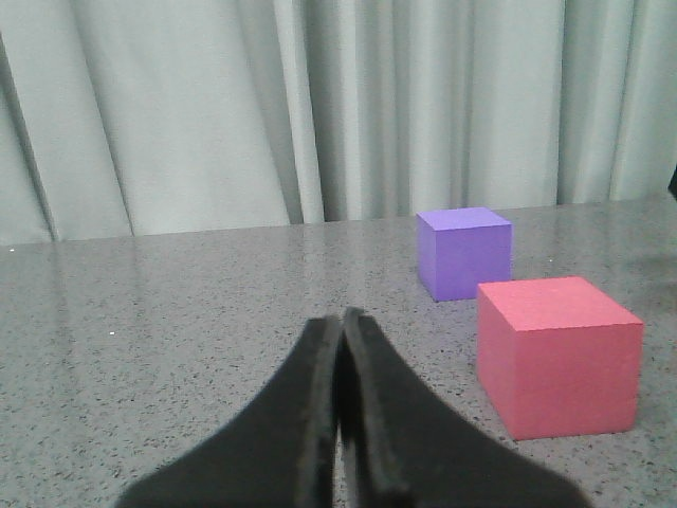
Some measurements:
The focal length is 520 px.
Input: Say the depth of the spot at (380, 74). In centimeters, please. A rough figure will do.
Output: 65
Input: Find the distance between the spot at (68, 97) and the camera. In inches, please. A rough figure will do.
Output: 24
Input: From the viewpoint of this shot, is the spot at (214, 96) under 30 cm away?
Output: No
